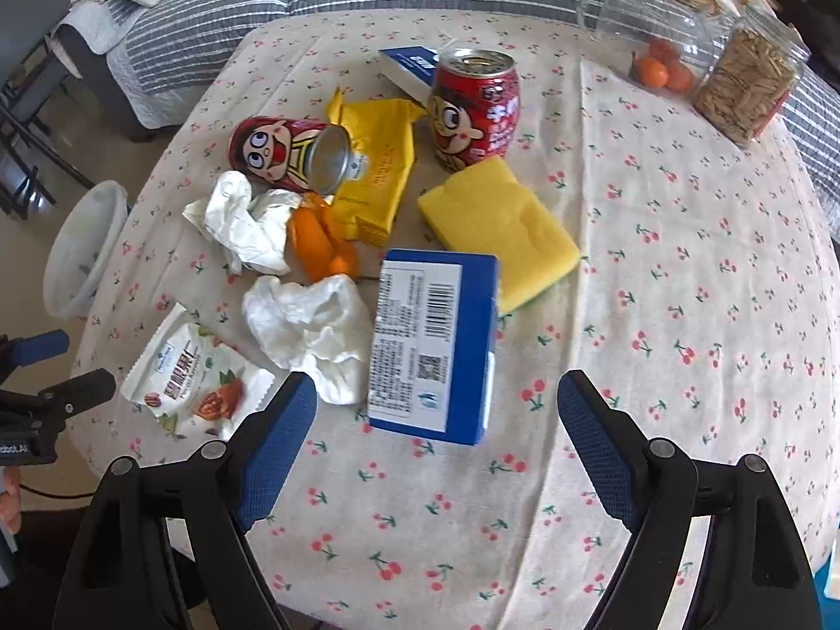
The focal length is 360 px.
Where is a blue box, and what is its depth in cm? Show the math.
Location: (434, 329)
Endpoints: (426, 438), (441, 251)
Apparent size = √((441 − 426)² + (438 − 251)²) = 188 px
True size ≈ 9.1 cm
Distance = focal length × true size / apparent size = 360 × 9.1 / 188 = 17.4 cm
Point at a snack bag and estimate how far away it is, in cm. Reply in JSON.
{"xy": [195, 384], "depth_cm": 19.1}
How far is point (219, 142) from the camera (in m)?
0.285
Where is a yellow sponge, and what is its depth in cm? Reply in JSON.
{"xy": [479, 212], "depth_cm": 20.6}
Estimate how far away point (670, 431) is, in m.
0.172
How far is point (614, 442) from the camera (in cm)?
7.2
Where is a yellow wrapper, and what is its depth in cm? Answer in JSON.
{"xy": [365, 204], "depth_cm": 23.6}
